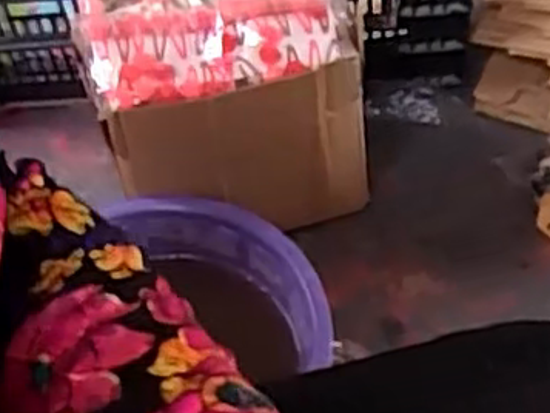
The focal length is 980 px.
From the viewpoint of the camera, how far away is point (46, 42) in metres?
1.044

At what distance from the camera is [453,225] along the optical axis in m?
0.971

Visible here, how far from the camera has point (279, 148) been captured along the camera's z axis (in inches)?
34.59

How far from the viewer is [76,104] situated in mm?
1143

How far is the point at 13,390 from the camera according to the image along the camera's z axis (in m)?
0.291

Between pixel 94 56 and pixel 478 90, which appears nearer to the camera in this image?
pixel 94 56

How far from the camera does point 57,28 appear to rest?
1.039 meters

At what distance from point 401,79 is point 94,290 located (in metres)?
0.820

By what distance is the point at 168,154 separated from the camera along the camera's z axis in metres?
0.862

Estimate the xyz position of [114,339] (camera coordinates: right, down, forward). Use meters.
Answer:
(-0.047, 0.039, 0.291)

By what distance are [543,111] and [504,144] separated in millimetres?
69

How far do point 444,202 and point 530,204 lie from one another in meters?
0.085

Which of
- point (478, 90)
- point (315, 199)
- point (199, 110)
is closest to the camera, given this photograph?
point (199, 110)

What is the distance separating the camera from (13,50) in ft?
3.504

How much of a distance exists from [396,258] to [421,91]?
20.5cm

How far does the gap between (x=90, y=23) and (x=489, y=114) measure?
1.459 ft

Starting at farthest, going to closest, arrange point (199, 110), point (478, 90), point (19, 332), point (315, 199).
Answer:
1. point (478, 90)
2. point (315, 199)
3. point (199, 110)
4. point (19, 332)

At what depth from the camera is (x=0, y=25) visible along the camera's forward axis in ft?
3.438

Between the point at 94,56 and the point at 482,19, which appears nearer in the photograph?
the point at 94,56

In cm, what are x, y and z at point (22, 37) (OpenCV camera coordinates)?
(-26.7, -17.9, 105.2)

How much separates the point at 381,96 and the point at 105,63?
361mm

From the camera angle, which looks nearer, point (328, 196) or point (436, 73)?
point (328, 196)

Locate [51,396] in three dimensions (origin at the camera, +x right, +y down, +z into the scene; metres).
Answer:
(-0.063, 0.054, 0.284)
